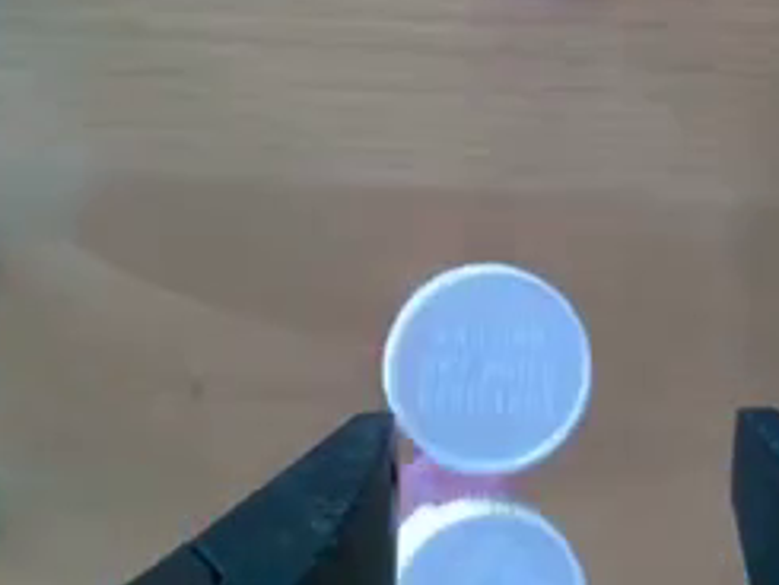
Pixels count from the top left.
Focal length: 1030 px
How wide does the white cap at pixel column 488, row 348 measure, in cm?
2.6 centimeters
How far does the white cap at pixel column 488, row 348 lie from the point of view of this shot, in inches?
5.2 inches
